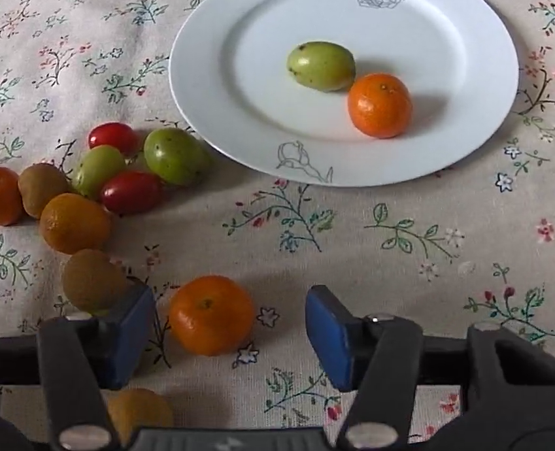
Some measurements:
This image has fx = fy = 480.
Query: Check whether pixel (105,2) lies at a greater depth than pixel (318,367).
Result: yes
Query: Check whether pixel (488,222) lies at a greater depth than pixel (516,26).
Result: no
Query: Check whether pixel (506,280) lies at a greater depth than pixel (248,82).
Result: no
